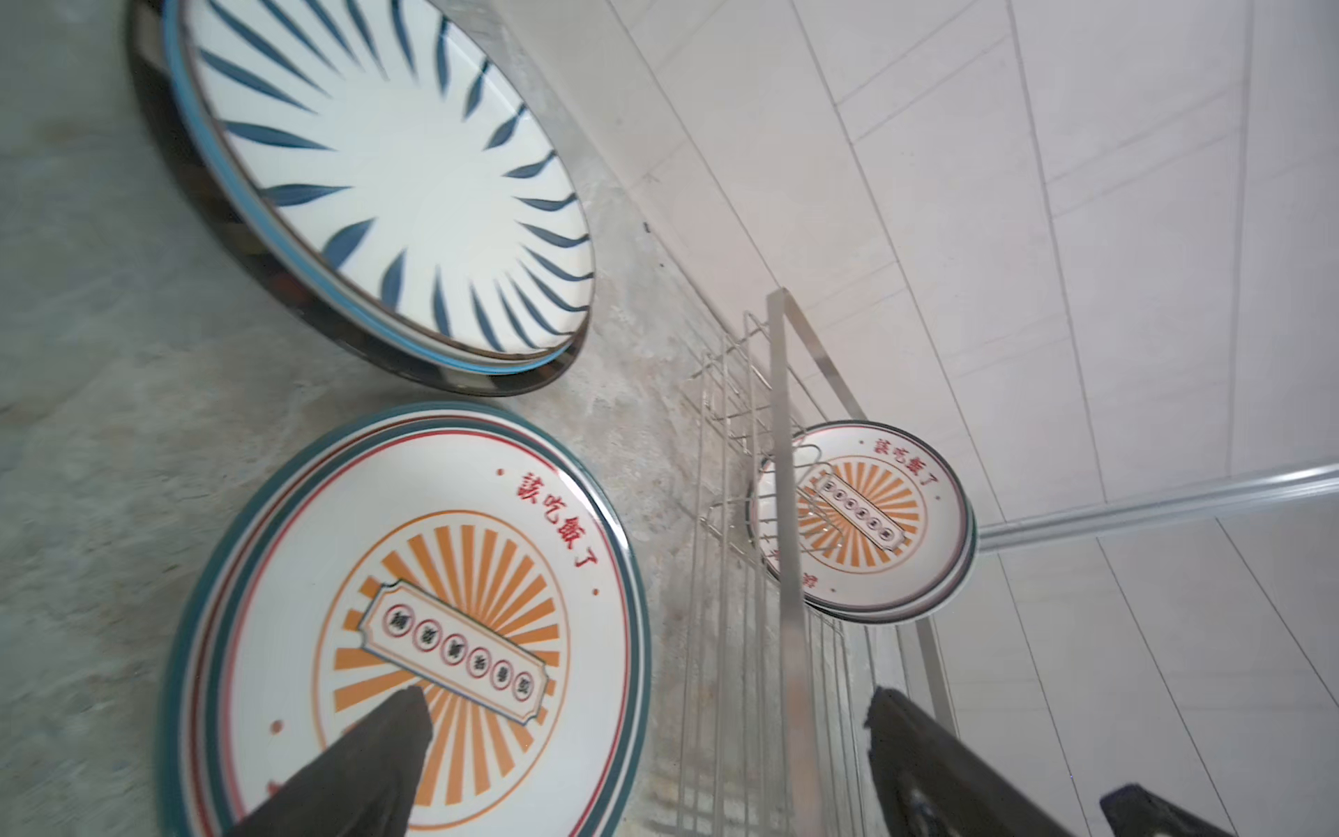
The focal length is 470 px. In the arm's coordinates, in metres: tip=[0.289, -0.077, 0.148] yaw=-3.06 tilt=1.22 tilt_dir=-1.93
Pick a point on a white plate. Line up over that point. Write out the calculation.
White plate: at (374, 146)
Going straight down, the gripper lands at: (347, 738)
Error right in the image ≈ -0.072 m (measured parallel to the ground, though from here the point appears right of the landing spot)
Error up in the image ≈ 0.226 m
Image right, in the arm's axes = (cos(yaw), sin(yaw)) = (cos(-3.06), sin(-3.06)) = (-0.997, -0.082)
Image up, in the arm's axes = (-sin(yaw), cos(yaw)) = (0.082, -0.997)
Move = error right · image right + error up · image up = -0.072 · (-0.997, -0.082) + 0.226 · (0.082, -0.997) = (0.090, -0.219) m
Target = tip + move = (0.289, -0.077) + (0.090, -0.219) = (0.379, -0.296) m
Length of the move = √(0.090² + (-0.219)²) = 0.237 m
Lined up before moving (within 0.02 m)? 0.237 ≥ 0.02, so no
